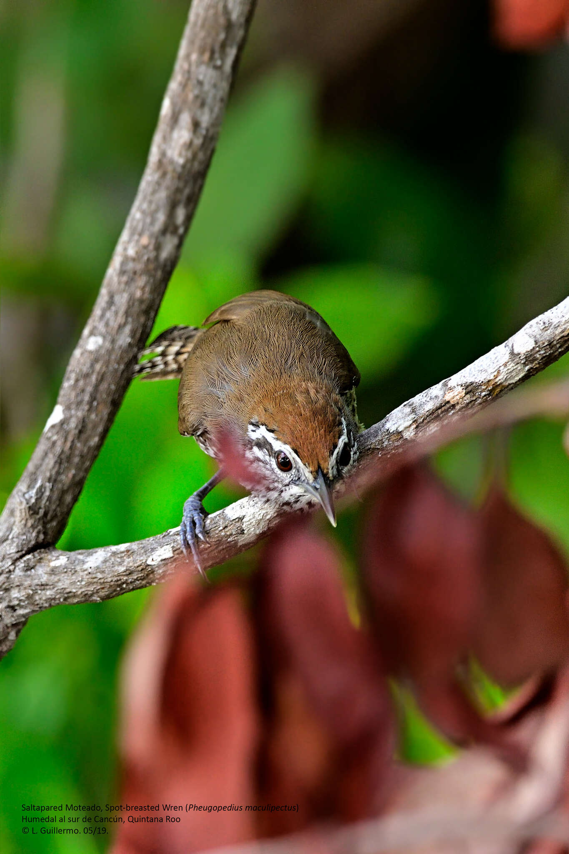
Q: Can you tell me which is farther away, pixel (232, 595) or pixel (209, 53)? Reply in plain English.
A: Pixel (209, 53) is further away.
Q: As seen in the photo, which lies farther from the camera: pixel (256, 415) or pixel (119, 615)? Reply in plain English.
A: Pixel (119, 615) is farther.
Q: Camera distance of the bird? (in metres) Reply in plain English.
A: Around 0.282 metres.
Q: How far apart are the bird at (262, 400) and pixel (119, 615) in real space, point to point? (in metres) Reply in plain English.
A: Close to 0.102 metres.
Q: Taking depth into account, what's the distance between pixel (232, 595) and pixel (209, 53)? (in metres) Reply in plain English.
A: That's roughly 0.179 metres.
